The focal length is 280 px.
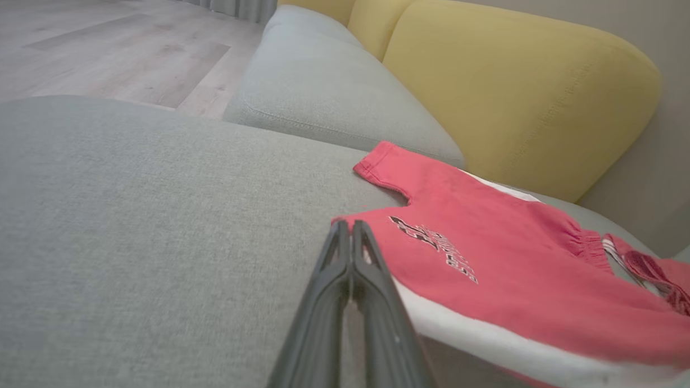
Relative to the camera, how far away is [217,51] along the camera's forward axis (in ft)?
6.063

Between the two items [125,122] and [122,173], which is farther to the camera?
[125,122]

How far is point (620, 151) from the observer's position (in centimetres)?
62.3

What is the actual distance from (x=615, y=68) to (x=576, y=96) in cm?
8.4

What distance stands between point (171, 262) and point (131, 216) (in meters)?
0.054

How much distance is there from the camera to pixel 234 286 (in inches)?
6.95

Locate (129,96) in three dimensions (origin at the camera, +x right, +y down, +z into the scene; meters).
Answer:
(-0.834, -0.377, 1.060)

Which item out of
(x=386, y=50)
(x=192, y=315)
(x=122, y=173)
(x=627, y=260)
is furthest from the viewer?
(x=386, y=50)

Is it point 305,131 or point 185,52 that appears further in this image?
point 185,52

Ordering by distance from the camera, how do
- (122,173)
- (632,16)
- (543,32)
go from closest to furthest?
(122,173)
(543,32)
(632,16)

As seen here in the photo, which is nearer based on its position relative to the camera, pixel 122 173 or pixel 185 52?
pixel 122 173

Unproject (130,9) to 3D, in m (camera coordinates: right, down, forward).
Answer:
(-1.628, -1.404, 2.056)

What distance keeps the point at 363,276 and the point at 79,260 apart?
7.37 inches

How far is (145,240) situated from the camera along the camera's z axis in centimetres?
18.4

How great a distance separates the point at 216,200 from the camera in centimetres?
23.3

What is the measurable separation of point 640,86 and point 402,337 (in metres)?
0.796

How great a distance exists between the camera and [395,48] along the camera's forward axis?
4.433 ft

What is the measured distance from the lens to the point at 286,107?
0.540 meters

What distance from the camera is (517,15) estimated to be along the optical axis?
72.9 cm

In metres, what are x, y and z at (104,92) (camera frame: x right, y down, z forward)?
(-0.913, -0.387, 1.029)

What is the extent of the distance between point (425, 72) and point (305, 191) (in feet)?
3.112

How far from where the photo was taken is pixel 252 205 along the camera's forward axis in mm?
239
